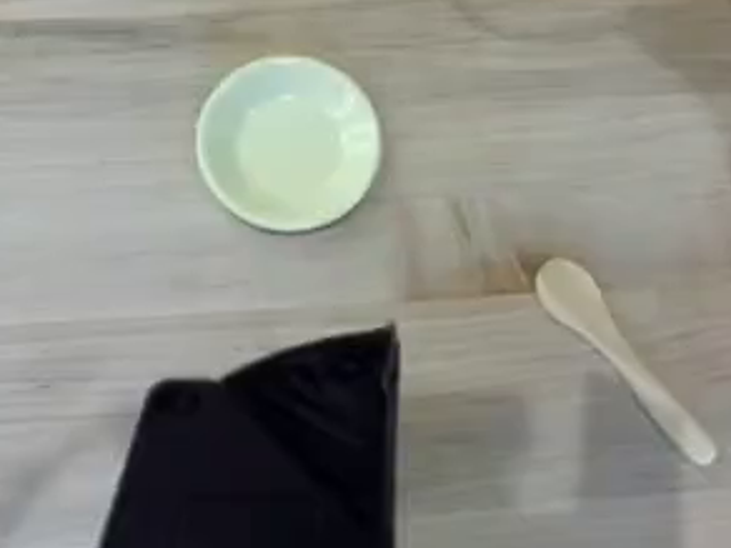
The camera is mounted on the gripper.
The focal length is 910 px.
1. Report the depth value at the pale yellow-green plate at [289, 146]. Tell me briefly.
It's 0.406 m away.
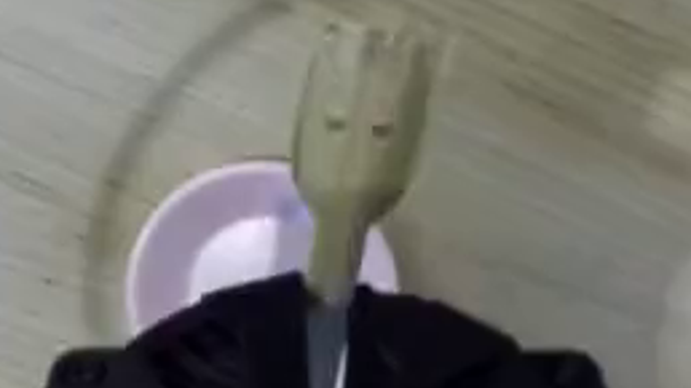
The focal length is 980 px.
2. Report the depth value at the slim pale wooden utensil at [357, 103]. Tell me briefly.
It's 0.190 m away.
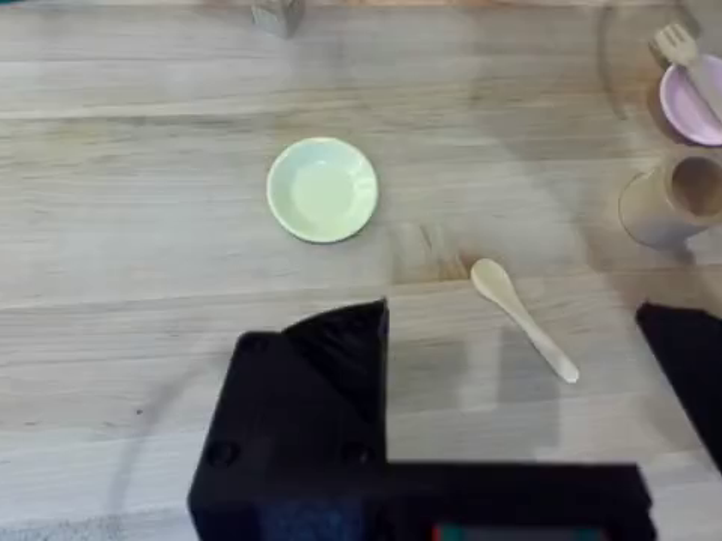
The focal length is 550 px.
3. Report the depth value at the tan cup at [679, 202]. Tell me briefly.
It's 0.397 m away.
